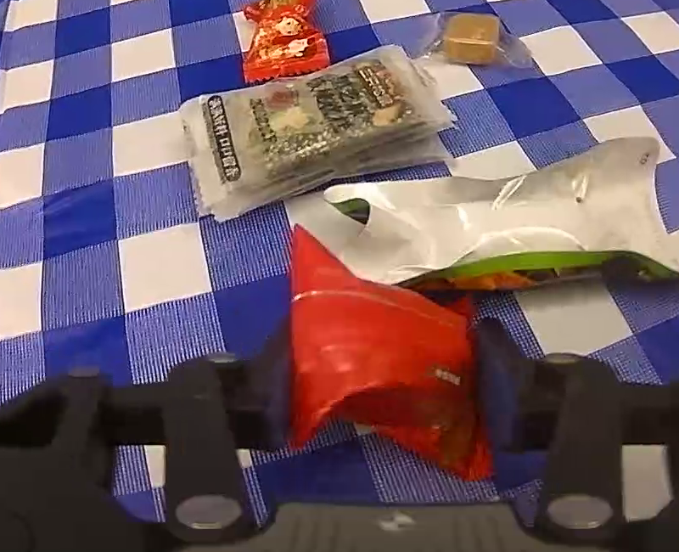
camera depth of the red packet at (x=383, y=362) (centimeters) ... 12.5
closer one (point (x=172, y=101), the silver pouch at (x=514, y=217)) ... silver pouch at (x=514, y=217)
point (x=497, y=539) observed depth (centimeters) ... 6.0
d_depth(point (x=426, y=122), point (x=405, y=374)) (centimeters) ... 7.4
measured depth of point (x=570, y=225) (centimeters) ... 17.0
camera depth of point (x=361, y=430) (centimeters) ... 16.4
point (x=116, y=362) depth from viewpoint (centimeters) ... 17.7
